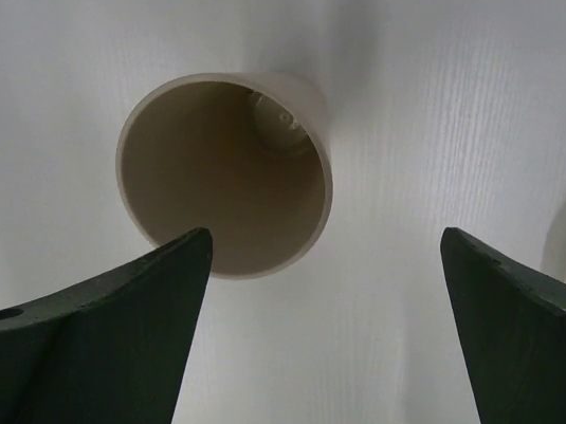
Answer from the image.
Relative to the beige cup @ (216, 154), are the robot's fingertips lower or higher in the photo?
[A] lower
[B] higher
[A] lower
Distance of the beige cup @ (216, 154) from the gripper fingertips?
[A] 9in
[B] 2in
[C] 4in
[C] 4in
